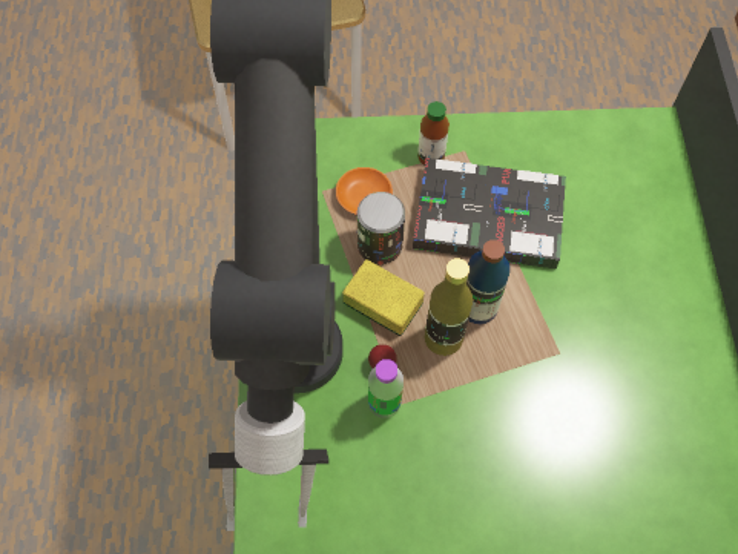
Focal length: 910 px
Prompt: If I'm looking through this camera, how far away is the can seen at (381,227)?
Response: Roughly 1.37 m

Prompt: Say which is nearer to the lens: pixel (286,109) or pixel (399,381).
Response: Pixel (286,109)

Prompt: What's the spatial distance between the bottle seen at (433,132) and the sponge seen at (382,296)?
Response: Roughly 0.29 m

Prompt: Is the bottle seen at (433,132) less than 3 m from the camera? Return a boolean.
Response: True

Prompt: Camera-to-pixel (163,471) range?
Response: Roughly 2.23 m

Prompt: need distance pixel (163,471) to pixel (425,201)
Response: Roughly 1.13 m

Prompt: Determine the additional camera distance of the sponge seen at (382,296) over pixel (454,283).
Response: Roughly 0.19 m

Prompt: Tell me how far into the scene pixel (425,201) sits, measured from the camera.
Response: Roughly 1.48 m

